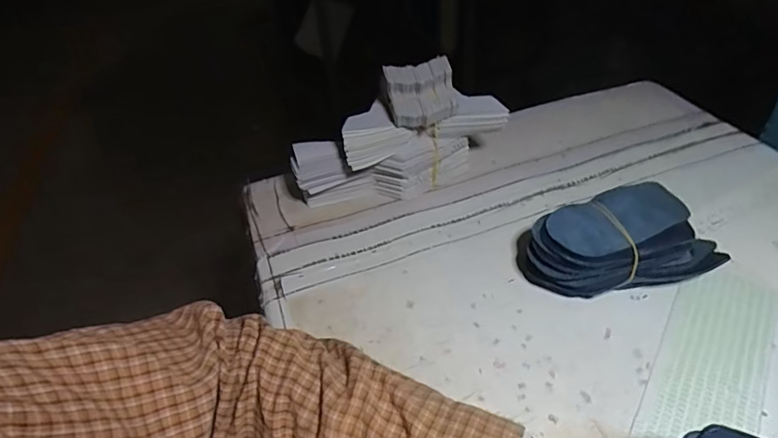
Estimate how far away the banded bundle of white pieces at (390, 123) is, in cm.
53.9
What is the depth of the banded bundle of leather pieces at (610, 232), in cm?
45.7
